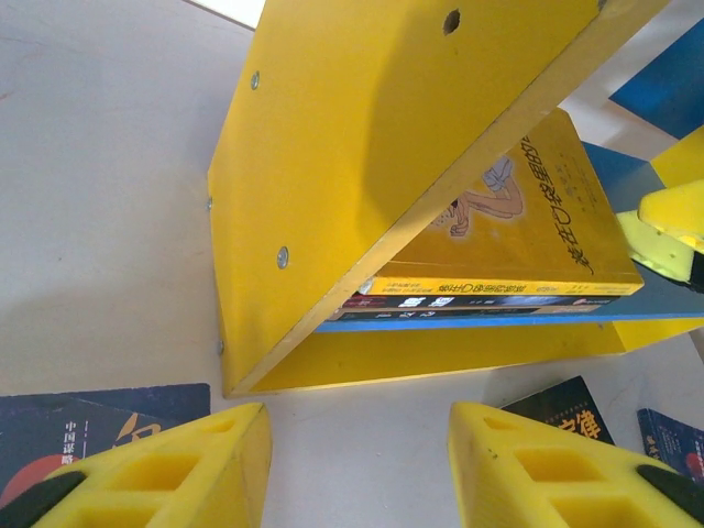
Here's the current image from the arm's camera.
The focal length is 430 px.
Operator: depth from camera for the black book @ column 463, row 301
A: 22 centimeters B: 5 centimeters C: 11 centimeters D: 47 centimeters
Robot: A
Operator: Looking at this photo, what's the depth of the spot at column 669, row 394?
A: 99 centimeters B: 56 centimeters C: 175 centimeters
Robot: B
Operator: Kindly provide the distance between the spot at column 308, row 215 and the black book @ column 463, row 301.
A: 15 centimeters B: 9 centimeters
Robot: B
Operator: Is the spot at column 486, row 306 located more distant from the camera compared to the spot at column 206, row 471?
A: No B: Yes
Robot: B
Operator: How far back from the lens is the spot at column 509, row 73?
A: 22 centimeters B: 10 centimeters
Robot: B
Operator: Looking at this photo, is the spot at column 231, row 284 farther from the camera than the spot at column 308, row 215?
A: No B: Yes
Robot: B
